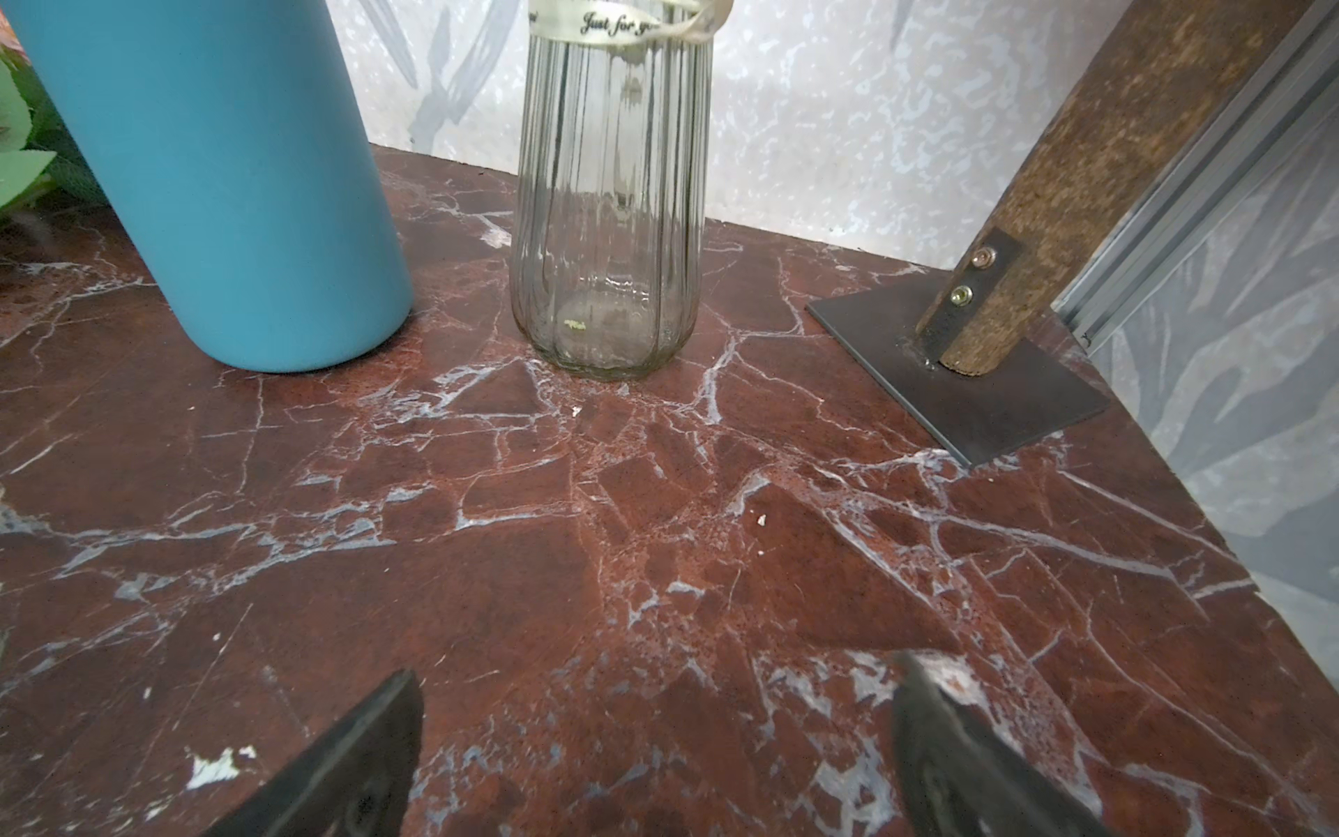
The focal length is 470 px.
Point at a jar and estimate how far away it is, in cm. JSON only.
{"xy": [611, 79], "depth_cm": 16.5}
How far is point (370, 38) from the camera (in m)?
0.378
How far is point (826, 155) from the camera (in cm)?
38.7
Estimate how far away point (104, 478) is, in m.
0.181
